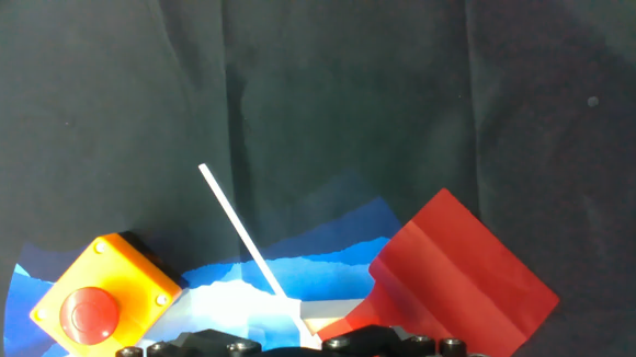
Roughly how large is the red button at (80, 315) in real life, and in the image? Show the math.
Physical size ≈ 3.9 cm
Opposite edges: (60, 315), (118, 315)
Size in the image = 118 - 60 = 58 px
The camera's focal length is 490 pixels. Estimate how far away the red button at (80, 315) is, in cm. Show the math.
Distance = focal length · physical size / size in the image = 490 · 3.9 / 58 = 32.9 cm
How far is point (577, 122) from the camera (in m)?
0.427
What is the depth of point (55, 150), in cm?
41.8
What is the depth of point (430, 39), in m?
0.425
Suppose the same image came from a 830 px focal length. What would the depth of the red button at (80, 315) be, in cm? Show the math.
Distance = focal length · physical size / size in the image = 830 · 3.9 / 58 = 55.8 cm
